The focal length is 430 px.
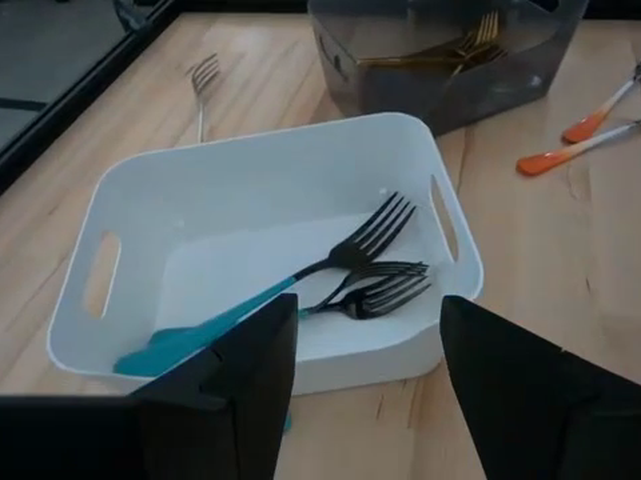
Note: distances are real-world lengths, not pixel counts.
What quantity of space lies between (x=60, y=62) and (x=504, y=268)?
283.0 cm

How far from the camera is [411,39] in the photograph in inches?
17.76

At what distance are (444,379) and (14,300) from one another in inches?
11.79

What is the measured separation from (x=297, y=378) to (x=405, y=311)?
0.268 feet

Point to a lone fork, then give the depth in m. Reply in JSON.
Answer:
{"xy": [202, 82], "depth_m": 0.462}

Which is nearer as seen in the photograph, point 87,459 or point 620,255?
point 87,459

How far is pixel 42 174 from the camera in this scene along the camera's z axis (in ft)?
1.324

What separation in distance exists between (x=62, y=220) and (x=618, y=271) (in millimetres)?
411

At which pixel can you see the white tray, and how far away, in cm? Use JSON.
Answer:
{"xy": [267, 254], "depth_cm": 30.3}

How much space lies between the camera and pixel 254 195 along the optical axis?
0.294 m

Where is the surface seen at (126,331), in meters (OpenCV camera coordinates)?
(-0.109, 0.052, 0.246)

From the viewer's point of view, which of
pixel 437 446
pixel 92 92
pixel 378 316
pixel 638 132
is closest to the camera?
pixel 437 446

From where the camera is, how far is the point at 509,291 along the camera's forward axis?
0.263 m

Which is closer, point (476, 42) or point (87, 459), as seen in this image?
point (87, 459)

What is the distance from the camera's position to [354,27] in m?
0.462

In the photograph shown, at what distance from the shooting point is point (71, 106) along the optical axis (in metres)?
0.451

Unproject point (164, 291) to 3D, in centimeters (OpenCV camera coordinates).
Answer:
(-10.5, 3.5, 29.5)

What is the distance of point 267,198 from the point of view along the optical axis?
0.975 feet

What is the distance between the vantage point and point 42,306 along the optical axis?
12.09 inches
